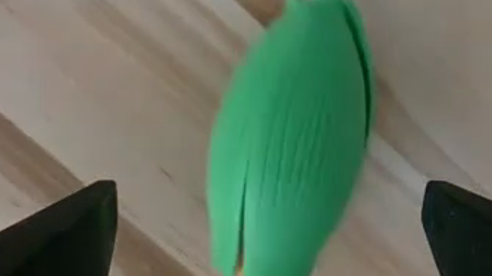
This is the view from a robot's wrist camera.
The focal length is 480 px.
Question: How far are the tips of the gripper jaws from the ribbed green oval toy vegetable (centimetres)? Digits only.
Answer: 4.4

